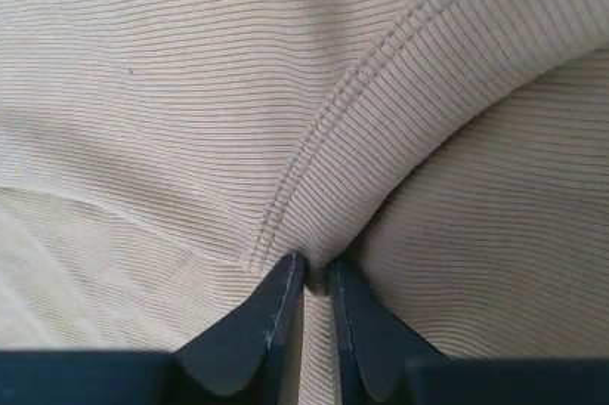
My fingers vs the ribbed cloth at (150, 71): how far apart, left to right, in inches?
1.9 in to the left
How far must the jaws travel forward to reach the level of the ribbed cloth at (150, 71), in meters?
0.051 m
